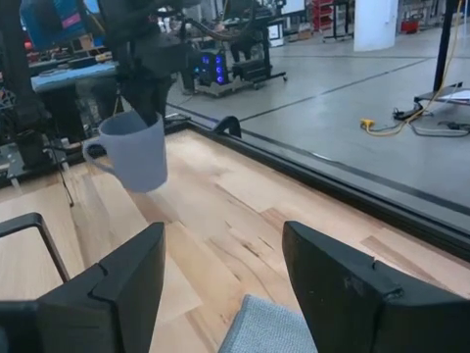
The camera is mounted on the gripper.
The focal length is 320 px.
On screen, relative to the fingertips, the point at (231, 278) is lower.
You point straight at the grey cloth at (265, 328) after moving 1.8in to the right and 5.6in down.
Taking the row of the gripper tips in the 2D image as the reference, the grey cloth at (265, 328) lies below it.
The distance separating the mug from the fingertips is 13.2in.
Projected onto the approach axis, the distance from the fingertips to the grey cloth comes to 3.8in.
